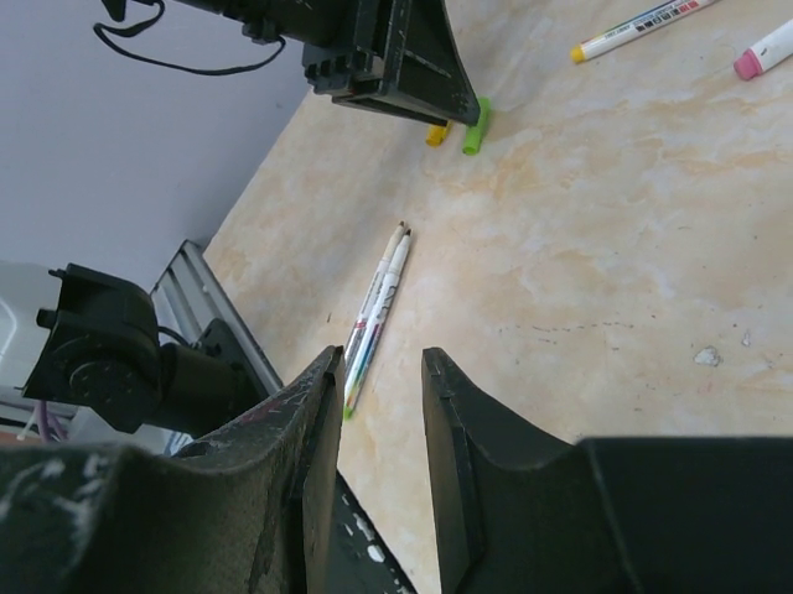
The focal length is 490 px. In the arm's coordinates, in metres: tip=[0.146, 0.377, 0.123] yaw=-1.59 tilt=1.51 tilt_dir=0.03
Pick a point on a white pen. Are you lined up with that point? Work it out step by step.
White pen: at (356, 371)
Where the gripper would land if lowered straight down: (543, 455)
Error right in the image ≈ -0.110 m
Error up in the image ≈ 0.074 m
Image right, in the arm's axes = (cos(yaw), sin(yaw)) = (cos(-1.59), sin(-1.59)) = (-0.019, -1.000)
Image up, in the arm's axes = (-sin(yaw), cos(yaw)) = (1.000, -0.019)
Move = error right × image right + error up × image up = -0.110 × (-0.019, -1.000) + 0.074 × (1.000, -0.019) = (0.076, 0.109) m
Goal = tip + move = (0.146, 0.377) + (0.076, 0.109) = (0.222, 0.486) m
Length of the move = √(0.076² + 0.109²) = 0.133 m
Lined up (within 0.02 m)? 0.133 ≥ 0.02, so no
